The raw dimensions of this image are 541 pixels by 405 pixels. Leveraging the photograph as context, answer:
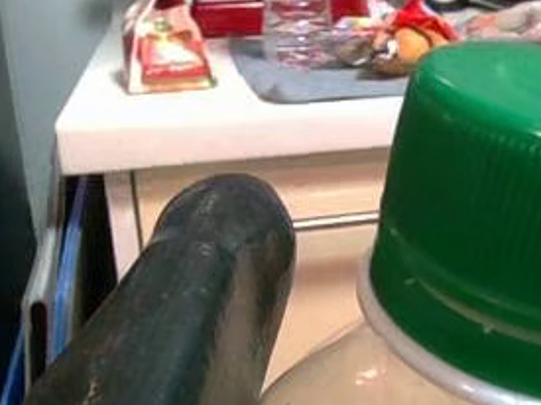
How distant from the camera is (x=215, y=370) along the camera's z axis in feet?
0.228

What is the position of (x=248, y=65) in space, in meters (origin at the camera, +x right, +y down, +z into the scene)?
(-0.020, -0.127, 0.751)

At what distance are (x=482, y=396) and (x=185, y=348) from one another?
24mm

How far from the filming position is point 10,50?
3.508 feet

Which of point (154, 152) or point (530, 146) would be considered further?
point (154, 152)

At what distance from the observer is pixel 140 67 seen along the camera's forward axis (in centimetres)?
66.3

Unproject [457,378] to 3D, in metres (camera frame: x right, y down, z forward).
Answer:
(0.015, 0.014, 0.065)

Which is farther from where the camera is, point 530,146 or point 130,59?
point 130,59

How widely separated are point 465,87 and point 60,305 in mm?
542

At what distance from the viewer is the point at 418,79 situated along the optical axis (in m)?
0.068

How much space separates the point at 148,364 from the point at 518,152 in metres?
0.033

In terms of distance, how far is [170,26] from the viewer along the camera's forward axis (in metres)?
0.672

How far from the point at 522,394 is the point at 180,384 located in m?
0.027

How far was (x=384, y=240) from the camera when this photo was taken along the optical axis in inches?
2.75

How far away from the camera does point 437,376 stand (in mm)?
66

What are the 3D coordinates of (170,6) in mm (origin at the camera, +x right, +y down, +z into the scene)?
(-84, -166, 688)

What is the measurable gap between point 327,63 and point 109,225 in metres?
0.233

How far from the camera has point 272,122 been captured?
0.608 m

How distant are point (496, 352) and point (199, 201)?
0.040 m

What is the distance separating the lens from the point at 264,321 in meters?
0.085
